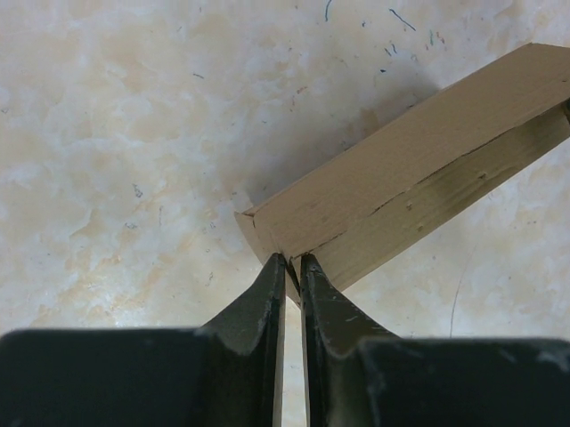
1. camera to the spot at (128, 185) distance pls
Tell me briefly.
I'd say 27.2 cm.
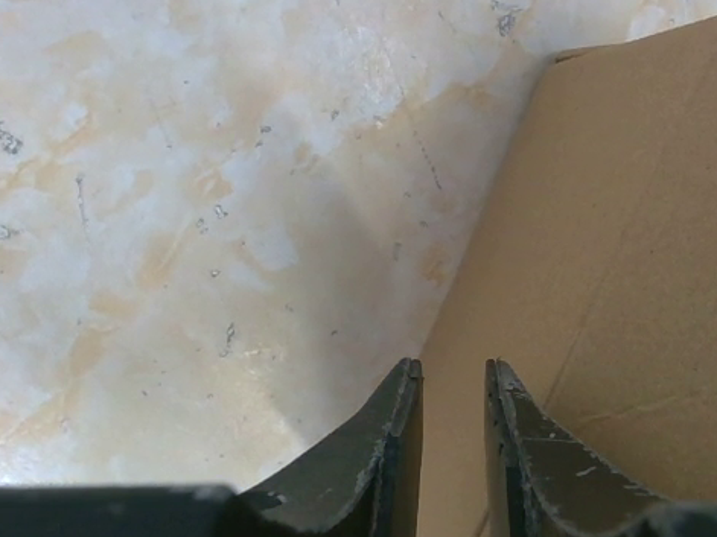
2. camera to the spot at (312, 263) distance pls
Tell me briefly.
I'd say 21.9 cm.
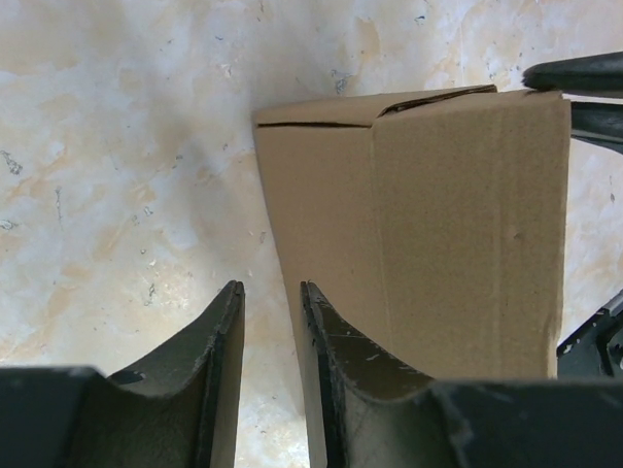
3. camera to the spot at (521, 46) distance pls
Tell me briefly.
I'd say 27.5 cm.
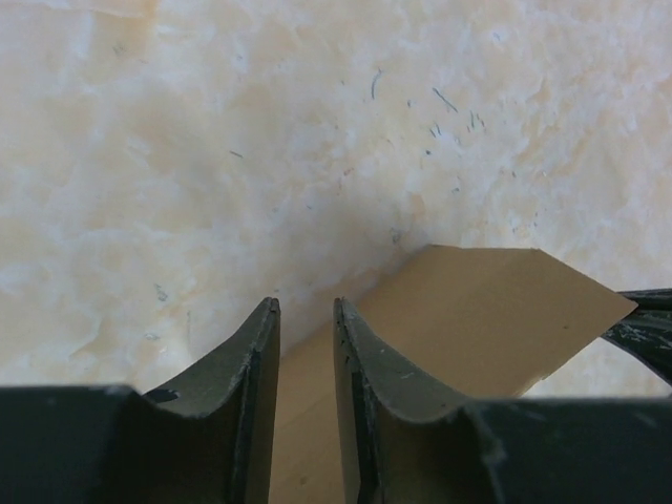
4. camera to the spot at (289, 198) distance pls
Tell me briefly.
I'd say 27.8 cm.
